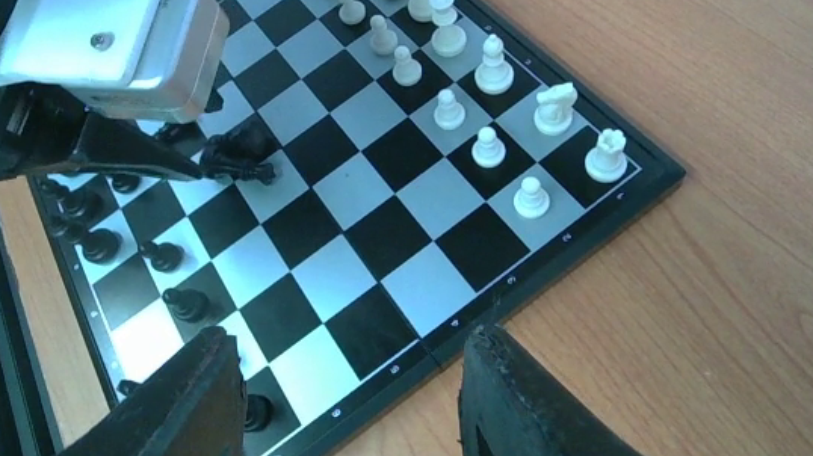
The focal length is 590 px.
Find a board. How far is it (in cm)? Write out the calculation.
Pixel: (351, 274)
Endpoints: (97, 358), (522, 33)
Apparent span = √((522 - 97)² + (358 - 33)²) = 535 px
True span ≈ 27.9 cm
Depth = focal length · true span / apparent span = 590 · 27.9 / 535 = 30.8 cm
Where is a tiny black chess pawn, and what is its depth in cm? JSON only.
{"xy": [98, 243], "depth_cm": 31.7}
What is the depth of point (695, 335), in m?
0.25
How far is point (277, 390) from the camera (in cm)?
26.8
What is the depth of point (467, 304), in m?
0.26
